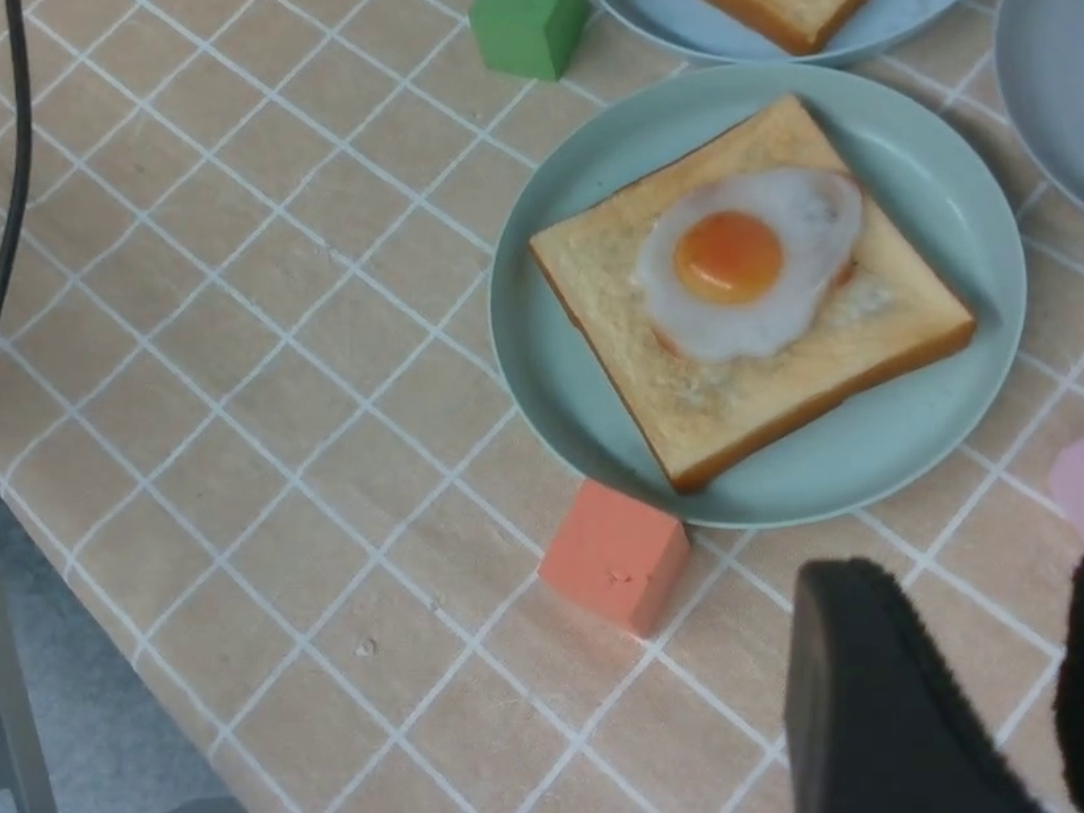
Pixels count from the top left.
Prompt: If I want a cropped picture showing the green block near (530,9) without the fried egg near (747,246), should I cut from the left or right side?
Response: right

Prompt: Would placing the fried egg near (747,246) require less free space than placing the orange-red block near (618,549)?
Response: no

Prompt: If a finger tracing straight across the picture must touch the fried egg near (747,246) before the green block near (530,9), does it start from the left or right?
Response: right

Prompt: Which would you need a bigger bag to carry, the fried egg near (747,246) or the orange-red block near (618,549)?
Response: the fried egg

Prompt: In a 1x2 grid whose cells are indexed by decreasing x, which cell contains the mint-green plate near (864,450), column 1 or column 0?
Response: column 0

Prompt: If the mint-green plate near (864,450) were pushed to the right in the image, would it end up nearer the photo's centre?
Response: no

